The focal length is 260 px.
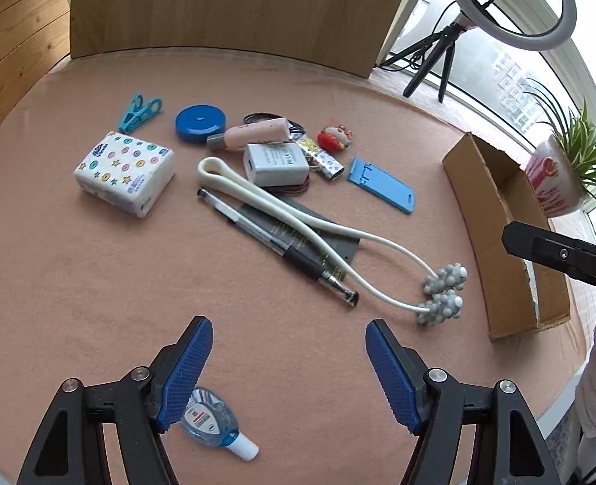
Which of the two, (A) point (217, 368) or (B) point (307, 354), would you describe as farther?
(B) point (307, 354)

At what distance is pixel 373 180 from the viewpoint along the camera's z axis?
0.256 meters

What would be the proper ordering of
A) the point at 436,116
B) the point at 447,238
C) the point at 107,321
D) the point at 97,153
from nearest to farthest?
the point at 107,321
the point at 97,153
the point at 447,238
the point at 436,116

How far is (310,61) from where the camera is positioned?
0.366m

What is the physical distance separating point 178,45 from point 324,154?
0.326 meters

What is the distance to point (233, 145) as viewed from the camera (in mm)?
211

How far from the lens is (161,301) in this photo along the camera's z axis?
15.6 centimetres

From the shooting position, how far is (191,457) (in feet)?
0.376

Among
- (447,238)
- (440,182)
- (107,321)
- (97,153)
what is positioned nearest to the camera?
(107,321)

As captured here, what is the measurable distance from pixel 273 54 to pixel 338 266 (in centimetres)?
36.9

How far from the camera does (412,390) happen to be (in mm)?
66

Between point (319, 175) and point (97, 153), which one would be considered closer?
point (97, 153)

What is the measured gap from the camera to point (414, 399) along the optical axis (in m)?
0.063

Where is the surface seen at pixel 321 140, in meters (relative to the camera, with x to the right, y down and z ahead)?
(0.023, -0.099, 0.245)

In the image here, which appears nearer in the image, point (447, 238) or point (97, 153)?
point (97, 153)

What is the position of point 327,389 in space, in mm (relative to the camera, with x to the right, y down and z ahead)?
(21, 100, 160)

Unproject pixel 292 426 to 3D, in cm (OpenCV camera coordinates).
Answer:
(-0.2, 12.0, 14.2)

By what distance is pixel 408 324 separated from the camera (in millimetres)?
200

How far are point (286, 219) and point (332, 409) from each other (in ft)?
0.471

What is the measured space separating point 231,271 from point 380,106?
330mm

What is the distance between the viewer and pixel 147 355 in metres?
0.137

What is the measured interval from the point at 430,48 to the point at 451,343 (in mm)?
505

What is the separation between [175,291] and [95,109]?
0.815ft
